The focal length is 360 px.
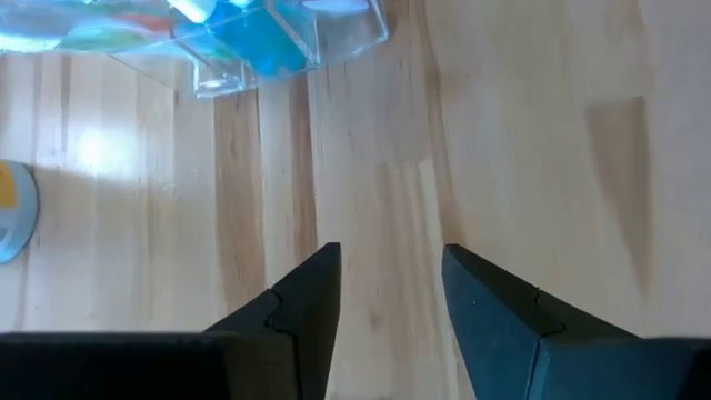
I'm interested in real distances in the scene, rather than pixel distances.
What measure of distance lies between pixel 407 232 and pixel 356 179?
53mm

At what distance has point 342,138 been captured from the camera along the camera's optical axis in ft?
0.87

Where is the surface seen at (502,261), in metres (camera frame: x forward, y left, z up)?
(0.221, -0.089, -0.036)

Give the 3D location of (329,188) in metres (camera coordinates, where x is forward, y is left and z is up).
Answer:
(0.264, 0.021, 0.011)

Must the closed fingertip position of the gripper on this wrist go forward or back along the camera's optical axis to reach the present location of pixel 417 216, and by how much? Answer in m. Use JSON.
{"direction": "forward", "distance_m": 0.132}

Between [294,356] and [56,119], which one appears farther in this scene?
[56,119]

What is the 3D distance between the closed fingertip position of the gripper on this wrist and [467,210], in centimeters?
13.7

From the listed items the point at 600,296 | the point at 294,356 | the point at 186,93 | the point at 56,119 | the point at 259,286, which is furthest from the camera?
the point at 56,119

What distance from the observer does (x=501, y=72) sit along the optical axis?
9.33 inches

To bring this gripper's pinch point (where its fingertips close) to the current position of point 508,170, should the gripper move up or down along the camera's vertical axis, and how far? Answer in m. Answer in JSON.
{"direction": "up", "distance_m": 0.040}

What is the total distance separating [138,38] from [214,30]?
1.83 inches

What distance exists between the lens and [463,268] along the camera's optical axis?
8.6 centimetres

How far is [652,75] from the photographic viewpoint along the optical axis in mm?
209

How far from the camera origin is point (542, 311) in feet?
0.21

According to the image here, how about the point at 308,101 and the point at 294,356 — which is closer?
the point at 294,356

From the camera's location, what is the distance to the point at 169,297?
0.966ft

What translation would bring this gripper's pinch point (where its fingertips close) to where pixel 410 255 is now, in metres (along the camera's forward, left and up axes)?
(0.130, -0.025, -0.015)

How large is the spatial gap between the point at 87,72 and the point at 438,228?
38.4 cm

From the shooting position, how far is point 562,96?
0.732 feet

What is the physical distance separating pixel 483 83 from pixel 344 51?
0.11 metres

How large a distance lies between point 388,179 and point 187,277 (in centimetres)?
18.2

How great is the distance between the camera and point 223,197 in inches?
11.46

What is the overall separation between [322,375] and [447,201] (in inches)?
6.83

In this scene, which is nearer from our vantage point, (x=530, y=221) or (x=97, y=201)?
(x=530, y=221)

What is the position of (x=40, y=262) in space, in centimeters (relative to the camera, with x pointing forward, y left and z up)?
(34.7, 30.9, -5.8)

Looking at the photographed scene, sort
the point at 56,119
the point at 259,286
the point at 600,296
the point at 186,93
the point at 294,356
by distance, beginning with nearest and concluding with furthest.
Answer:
the point at 294,356, the point at 600,296, the point at 259,286, the point at 186,93, the point at 56,119

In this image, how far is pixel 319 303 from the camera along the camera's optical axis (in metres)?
0.07
